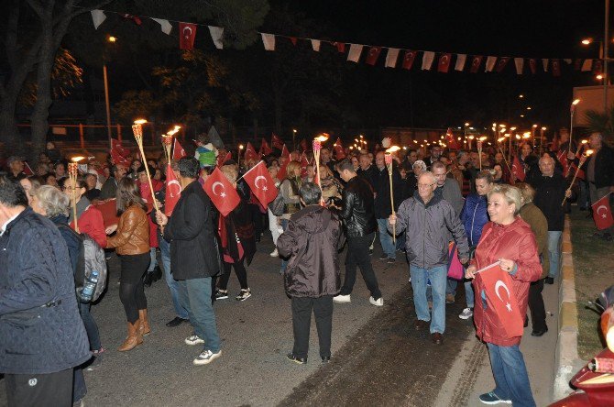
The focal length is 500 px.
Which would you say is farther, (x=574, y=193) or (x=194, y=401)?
(x=574, y=193)

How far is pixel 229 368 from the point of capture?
526 cm

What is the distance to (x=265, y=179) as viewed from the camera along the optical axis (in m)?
8.79

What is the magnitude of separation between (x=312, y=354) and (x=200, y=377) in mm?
1261

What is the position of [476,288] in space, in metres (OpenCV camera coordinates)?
(1.43, 0.72, 4.23)

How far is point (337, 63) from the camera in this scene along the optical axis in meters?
40.0

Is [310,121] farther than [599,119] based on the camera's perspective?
Yes

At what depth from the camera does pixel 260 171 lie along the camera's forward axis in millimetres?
8750

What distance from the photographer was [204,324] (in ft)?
17.6

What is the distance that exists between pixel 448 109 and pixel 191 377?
6454 centimetres

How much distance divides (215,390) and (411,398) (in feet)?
6.08

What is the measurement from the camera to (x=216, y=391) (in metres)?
4.76

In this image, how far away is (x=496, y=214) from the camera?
160 inches

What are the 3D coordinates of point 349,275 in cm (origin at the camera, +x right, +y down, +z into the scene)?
(62, 104, 724)

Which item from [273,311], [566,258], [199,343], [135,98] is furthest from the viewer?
[135,98]

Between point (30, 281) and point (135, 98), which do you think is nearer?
point (30, 281)

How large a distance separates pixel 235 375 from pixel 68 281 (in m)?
2.31

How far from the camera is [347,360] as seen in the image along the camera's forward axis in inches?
213

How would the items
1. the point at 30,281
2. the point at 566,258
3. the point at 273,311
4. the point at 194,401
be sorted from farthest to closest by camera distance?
the point at 566,258 > the point at 273,311 > the point at 194,401 > the point at 30,281

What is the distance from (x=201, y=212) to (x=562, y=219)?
219 inches

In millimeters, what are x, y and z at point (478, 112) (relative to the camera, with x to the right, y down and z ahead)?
(22423, -11899, 65062)

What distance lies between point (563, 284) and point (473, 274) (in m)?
3.83

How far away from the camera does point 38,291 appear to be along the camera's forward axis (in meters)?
3.12
